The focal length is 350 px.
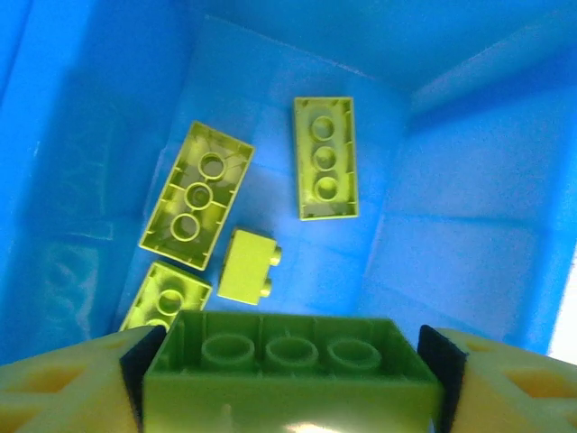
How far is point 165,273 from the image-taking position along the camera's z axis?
0.174 m

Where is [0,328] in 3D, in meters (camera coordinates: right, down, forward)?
(-0.066, 0.026, 0.079)

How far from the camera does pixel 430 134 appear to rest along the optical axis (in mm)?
176

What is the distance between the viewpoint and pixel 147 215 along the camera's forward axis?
0.180 meters

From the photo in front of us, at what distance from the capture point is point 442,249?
14.5 centimetres

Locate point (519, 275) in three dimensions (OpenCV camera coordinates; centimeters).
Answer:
(7.1, 1.8, 10.6)

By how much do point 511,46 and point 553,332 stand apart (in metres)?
0.104

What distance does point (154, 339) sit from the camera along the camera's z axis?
84 mm

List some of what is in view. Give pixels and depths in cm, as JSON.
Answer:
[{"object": "light green lego", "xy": [288, 372], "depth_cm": 7.2}, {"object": "compartment floor", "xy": [321, 269], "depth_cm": 20.0}]

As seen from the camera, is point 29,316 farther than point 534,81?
No

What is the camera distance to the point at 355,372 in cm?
7.5

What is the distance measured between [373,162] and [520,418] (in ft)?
0.531

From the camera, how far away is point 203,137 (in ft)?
0.562

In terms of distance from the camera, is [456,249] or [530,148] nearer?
[530,148]

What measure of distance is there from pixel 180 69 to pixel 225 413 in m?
0.152

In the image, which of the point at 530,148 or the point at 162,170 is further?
the point at 162,170

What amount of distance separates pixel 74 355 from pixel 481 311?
11.8cm

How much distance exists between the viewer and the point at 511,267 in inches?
4.33
